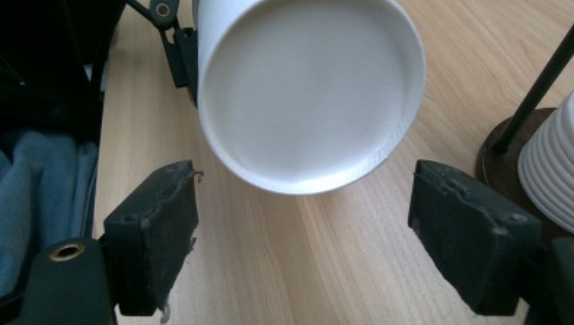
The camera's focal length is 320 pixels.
1. For this image, determine the depth of pixel (446, 210).
[1] 153 mm
[2] 82 mm
2
2. need distance pixel (61, 143) to pixel (446, 210)
[1] 493 mm
[2] 287 mm
[3] 1451 mm
[4] 845 mm
2
3. Check whether the distance from the camera to pixel (162, 24) is below 300 mm.
[1] Yes
[2] No
1
4. Is it more than 100 mm from the camera to pixel (447, 133)?
[1] Yes
[2] No
1
5. Check: pixel (172, 22) nearer than 200 mm to camera?
[1] No
[2] Yes
2
